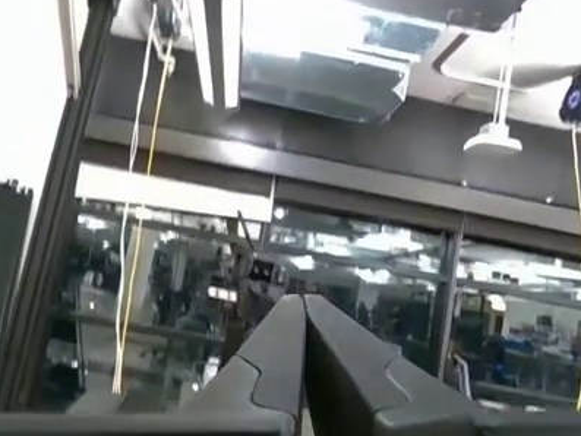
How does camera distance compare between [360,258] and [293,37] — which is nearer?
[293,37]

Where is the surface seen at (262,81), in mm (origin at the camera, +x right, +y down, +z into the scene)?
(-198, -951, 3333)

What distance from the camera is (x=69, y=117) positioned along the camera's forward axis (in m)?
0.79

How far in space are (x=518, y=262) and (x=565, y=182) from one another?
79.5 cm

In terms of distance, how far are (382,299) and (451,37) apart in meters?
2.12

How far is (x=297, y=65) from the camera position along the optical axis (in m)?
3.03

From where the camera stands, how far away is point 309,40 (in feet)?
8.91

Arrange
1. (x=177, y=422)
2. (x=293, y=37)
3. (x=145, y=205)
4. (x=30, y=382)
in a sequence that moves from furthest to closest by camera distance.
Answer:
1. (x=145, y=205)
2. (x=293, y=37)
3. (x=30, y=382)
4. (x=177, y=422)

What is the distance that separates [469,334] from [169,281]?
8.479 feet

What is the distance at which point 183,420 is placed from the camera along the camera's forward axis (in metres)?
0.04

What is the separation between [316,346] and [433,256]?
432.9cm

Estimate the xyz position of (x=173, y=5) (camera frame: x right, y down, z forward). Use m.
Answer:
(-0.794, -1.437, 3.198)

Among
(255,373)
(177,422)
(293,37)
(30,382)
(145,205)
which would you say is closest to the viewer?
(177,422)

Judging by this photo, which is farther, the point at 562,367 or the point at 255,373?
the point at 562,367

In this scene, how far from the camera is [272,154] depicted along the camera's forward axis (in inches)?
154.16

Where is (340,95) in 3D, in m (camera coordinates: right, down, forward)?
(0.342, -0.850, 3.366)

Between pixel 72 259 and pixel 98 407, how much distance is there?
267.8 cm

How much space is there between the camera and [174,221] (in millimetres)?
3896

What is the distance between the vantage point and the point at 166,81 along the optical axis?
3867 mm

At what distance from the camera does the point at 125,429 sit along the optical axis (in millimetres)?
34

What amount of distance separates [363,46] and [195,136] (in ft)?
5.53

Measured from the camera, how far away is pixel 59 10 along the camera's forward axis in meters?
0.76

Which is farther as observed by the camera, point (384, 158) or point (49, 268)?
point (384, 158)
